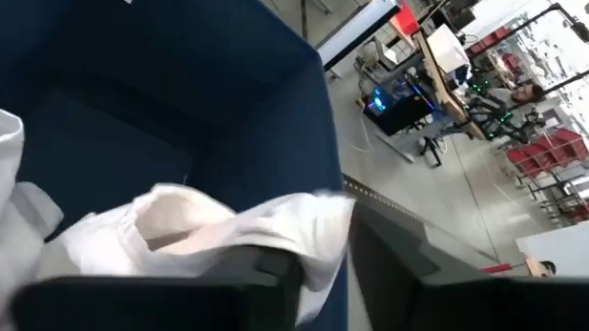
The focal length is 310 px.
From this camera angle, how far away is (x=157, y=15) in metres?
0.333

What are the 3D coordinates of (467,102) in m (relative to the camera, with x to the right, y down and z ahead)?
(1.676, -0.610, 2.997)

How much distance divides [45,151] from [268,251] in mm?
412

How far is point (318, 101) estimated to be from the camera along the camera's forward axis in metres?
0.348

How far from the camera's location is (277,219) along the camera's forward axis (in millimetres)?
88

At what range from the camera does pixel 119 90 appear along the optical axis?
406 mm

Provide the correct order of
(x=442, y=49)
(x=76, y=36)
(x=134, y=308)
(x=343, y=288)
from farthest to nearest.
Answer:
(x=442, y=49), (x=76, y=36), (x=343, y=288), (x=134, y=308)

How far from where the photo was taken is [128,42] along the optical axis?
357 millimetres

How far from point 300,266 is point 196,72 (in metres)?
0.361

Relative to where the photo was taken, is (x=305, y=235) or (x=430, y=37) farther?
(x=430, y=37)

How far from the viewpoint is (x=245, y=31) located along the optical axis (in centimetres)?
35.2

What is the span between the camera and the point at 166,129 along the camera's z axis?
1.503 ft

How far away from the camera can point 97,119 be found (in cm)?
41.5

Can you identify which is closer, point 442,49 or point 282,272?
point 282,272

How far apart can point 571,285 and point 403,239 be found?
0.130 feet

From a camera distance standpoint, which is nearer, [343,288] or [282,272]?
[282,272]

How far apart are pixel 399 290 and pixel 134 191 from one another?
0.423m

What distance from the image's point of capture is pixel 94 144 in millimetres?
403

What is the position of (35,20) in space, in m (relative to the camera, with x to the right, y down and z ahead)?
(-0.240, -0.135, 0.286)

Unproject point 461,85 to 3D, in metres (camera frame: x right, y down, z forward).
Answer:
(1.601, -0.768, 2.961)

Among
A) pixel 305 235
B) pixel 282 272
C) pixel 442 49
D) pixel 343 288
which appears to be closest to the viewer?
pixel 282 272

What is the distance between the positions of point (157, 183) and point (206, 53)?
0.195 meters

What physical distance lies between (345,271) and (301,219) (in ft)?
0.540
